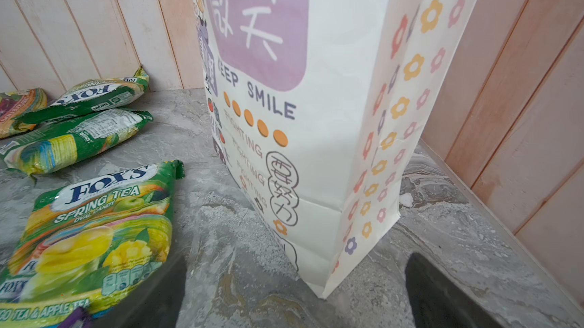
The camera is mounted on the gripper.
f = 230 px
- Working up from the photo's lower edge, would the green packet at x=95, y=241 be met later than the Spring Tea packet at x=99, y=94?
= no
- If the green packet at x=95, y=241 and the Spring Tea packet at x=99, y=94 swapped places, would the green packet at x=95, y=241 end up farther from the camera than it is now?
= yes
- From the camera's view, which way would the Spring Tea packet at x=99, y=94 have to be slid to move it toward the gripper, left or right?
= right
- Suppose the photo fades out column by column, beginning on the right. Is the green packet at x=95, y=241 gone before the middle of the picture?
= no
